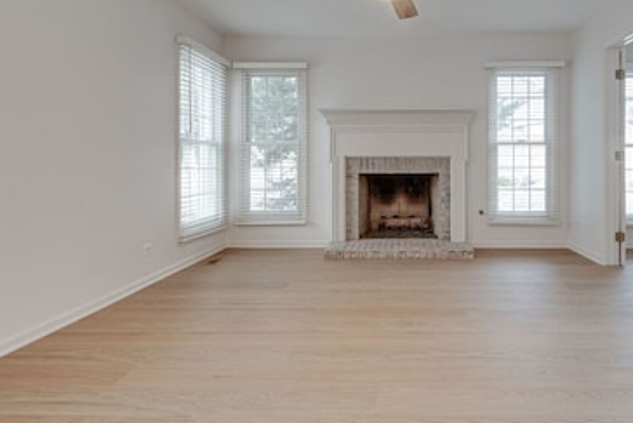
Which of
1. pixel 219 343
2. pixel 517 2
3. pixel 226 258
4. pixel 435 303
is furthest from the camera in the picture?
pixel 226 258

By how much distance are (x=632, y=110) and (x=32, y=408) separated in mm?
5764

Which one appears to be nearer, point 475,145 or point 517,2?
point 517,2

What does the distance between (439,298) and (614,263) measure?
211 cm

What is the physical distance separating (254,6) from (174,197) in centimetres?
192

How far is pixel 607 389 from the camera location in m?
1.91

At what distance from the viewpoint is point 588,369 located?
82.5 inches

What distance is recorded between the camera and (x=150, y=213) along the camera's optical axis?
416cm

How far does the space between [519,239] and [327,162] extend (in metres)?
2.43

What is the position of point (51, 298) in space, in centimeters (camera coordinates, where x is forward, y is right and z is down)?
(309, -152, 49)

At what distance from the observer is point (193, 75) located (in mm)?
4780

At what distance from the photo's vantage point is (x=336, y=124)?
536 cm

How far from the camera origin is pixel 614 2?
12.2ft

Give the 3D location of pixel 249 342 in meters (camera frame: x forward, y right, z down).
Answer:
(2.77, -0.34, 0.72)

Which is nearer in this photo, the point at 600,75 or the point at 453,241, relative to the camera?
the point at 600,75

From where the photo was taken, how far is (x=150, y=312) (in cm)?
341

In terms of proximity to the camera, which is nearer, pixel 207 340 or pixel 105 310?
pixel 207 340

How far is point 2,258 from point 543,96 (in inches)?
198

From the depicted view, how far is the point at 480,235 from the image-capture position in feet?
17.3

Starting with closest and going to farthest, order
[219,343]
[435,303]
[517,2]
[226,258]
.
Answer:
[219,343] < [435,303] < [517,2] < [226,258]

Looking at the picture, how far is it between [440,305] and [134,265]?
7.85 ft

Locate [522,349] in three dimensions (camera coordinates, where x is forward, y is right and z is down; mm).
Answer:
(2392, 1113, 732)

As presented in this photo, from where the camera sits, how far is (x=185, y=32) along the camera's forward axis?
181 inches
